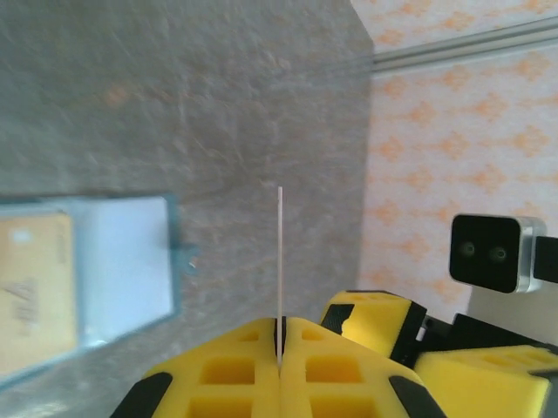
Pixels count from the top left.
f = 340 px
Along the viewing direction, how far away is the holder at 122,261 in inches? Roughly is fine. Tell me briefly. -> It's 10 inches away.
Along the viewing direction, how far away is the point at 261,293 in inches? Roughly is fine. Tell me briefly. -> It's 16 inches away.
Along the viewing direction, how far away is the point at 268,154 in inches? Roughly is fine. Tell me briefly. -> It's 16 inches away.
Along the viewing direction, how far away is the point at 129,30 in inches? Roughly is fine. Tell me briefly. -> It's 10 inches away.
Along the viewing direction, how far away is the point at 434,325 in inches? Roughly is fine. Tell me briefly. -> It's 8 inches away.
Along the viewing direction, how far away is the point at 529,307 in inches? Roughly is fine. Tell me briefly. -> It's 7 inches away.
Quick check: how far is the point at 129,30 from the holder at 122,261 in inches? Roughly is fine. Tell me briefly. -> Estimated: 7 inches.
